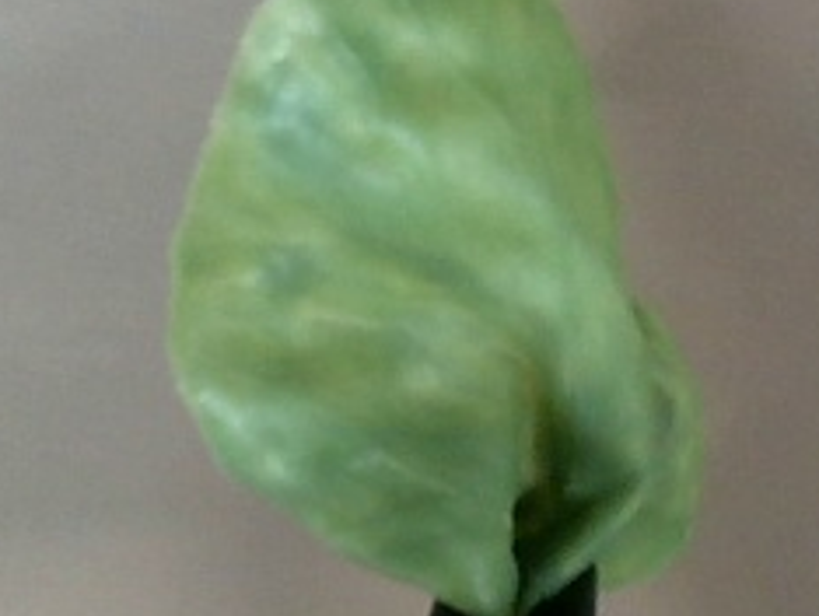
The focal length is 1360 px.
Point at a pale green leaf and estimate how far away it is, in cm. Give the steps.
Location: (404, 267)
Endpoints: (172, 370), (616, 229)
Size in pixels = sqrt((616 - 172)**2 + (370 - 229)**2) = 466 px
Actual size ~ 5.1 cm
Distance = focal length * actual size / size in pixels = 1360 * 5.1 / 466 = 14.9 cm
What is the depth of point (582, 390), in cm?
14.6
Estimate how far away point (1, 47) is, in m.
0.206
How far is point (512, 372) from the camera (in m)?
0.146
